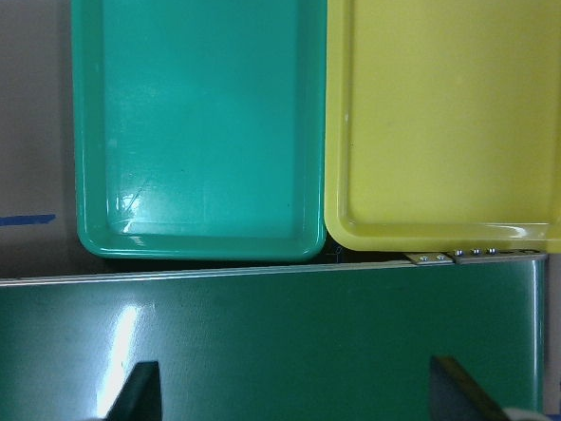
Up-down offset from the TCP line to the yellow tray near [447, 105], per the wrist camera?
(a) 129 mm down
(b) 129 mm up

(b) 129 mm up

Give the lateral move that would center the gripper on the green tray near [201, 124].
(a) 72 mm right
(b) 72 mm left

(b) 72 mm left

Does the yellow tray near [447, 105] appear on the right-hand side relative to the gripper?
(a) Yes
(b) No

(a) Yes

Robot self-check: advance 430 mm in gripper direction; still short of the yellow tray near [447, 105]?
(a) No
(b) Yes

(a) No

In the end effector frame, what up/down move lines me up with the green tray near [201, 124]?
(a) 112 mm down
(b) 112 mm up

(b) 112 mm up

